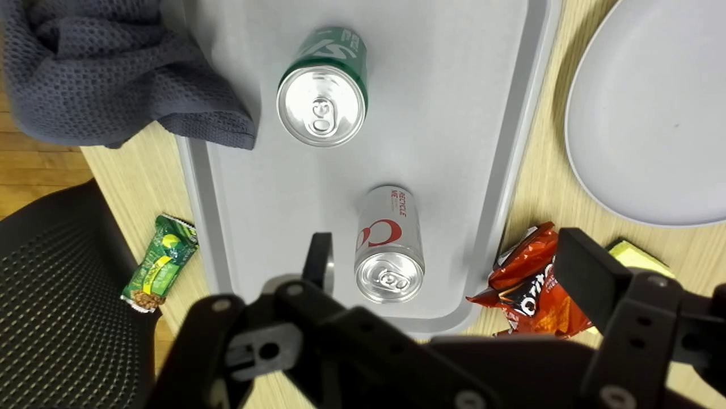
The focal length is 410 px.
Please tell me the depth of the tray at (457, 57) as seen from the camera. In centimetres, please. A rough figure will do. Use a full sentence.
Along the camera's viewing axis, the tray at (457, 57) is 34 centimetres out.

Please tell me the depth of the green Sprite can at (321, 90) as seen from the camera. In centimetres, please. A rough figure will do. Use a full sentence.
Along the camera's viewing axis, the green Sprite can at (321, 90) is 25 centimetres out.

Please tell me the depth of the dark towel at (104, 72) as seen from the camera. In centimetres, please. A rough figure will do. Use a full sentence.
Along the camera's viewing axis, the dark towel at (104, 72) is 26 centimetres out.

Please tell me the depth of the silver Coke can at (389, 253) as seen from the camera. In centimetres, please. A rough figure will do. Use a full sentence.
Along the camera's viewing axis, the silver Coke can at (389, 253) is 31 centimetres out.

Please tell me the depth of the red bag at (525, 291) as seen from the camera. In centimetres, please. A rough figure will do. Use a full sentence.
Along the camera's viewing axis, the red bag at (525, 291) is 38 centimetres out.

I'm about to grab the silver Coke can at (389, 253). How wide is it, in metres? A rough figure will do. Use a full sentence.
From the image, the width of the silver Coke can at (389, 253) is estimated at 0.05 metres.

